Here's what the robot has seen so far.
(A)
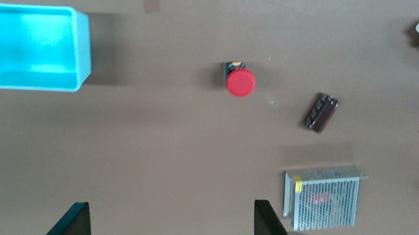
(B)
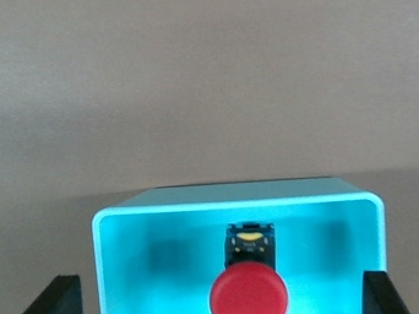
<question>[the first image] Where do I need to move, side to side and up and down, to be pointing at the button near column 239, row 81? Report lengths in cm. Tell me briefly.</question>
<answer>The offset is 7 centimetres to the right and 7 centimetres up.</answer>
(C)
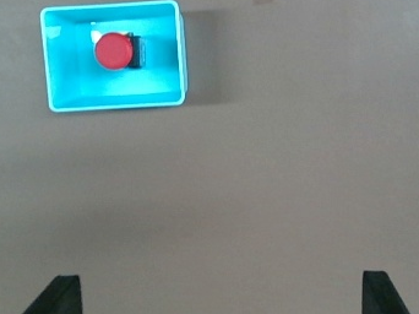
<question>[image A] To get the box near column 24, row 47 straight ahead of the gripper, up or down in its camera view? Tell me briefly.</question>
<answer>Shift up, then it points at the box near column 24, row 47.</answer>
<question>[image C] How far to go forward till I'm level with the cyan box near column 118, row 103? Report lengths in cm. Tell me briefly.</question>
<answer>That'd be 35 centimetres.</answer>
